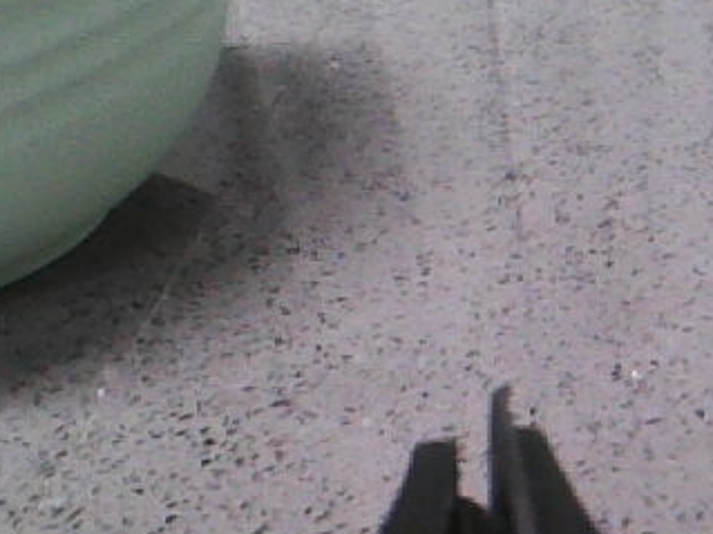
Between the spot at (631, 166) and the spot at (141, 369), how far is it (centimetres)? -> About 13.6 cm, straight-line.
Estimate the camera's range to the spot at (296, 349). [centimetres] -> Close to 24.9 cm.
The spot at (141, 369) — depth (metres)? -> It's 0.253 m away.
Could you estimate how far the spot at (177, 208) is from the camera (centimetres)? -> Roughly 31.3 cm.
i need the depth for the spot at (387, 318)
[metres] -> Its depth is about 0.252 m.
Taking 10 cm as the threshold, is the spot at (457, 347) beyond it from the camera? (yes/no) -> Yes
